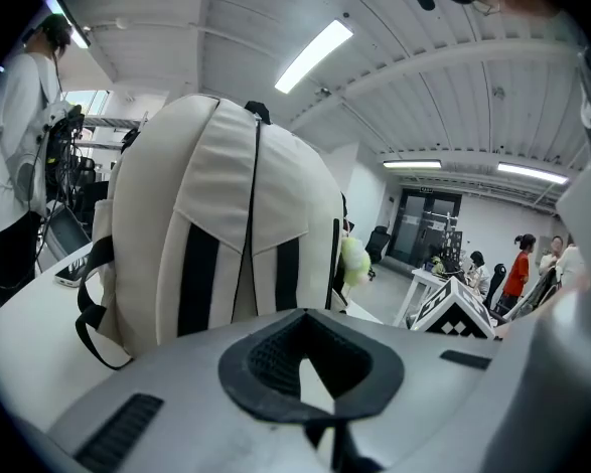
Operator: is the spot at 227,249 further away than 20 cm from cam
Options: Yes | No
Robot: No
